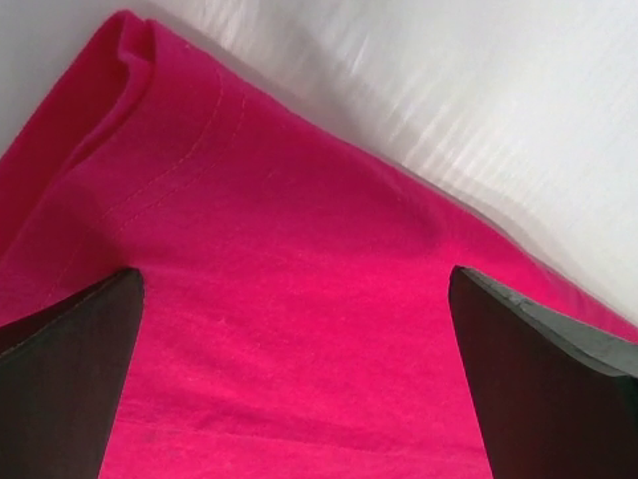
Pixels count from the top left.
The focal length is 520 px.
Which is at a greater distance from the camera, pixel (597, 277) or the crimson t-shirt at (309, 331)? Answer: Pixel (597, 277)
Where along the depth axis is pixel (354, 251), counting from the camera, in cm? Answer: 16.4 cm
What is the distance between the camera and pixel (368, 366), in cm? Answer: 20.0 cm
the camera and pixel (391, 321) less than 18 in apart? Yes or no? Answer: Yes
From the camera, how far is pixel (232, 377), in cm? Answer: 17.8 cm
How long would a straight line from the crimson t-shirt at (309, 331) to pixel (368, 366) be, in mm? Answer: 33 mm
